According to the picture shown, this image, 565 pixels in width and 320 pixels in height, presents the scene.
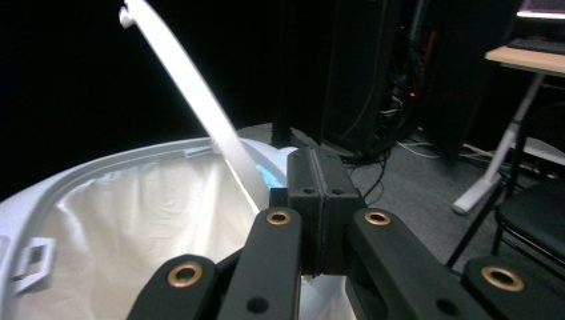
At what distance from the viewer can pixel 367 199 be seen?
1.50 metres

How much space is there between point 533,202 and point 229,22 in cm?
138.1

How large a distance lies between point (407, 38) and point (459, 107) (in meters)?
0.56

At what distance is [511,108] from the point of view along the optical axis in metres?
1.53

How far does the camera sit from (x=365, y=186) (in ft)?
5.27

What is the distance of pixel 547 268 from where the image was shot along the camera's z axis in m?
1.08

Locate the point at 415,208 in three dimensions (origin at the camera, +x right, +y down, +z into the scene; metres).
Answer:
(0.664, 0.245, 1.439)

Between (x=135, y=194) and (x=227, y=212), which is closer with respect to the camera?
(x=135, y=194)

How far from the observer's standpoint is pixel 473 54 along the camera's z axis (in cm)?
136.4

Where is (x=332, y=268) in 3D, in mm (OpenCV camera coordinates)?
(15, 31, 83)

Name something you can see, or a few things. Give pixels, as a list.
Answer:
- raised lid (193, 94)

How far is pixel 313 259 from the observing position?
0.272 ft

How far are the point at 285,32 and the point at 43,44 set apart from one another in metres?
0.97

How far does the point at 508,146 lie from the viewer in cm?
142.4

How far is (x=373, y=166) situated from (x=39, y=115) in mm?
1667

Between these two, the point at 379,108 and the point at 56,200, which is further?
the point at 379,108

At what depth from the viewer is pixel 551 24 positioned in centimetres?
117.1

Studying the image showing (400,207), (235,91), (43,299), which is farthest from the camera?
(235,91)
